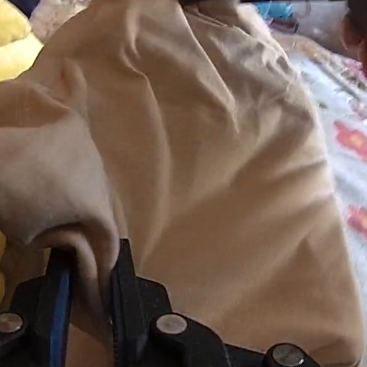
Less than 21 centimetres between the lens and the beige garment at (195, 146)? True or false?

true

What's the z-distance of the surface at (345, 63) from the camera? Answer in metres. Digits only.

1.322

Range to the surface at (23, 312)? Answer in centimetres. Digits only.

7.8

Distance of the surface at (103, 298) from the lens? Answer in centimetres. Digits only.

10.5

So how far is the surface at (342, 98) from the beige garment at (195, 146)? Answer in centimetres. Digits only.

107.3

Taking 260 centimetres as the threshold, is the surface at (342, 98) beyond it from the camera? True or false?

false

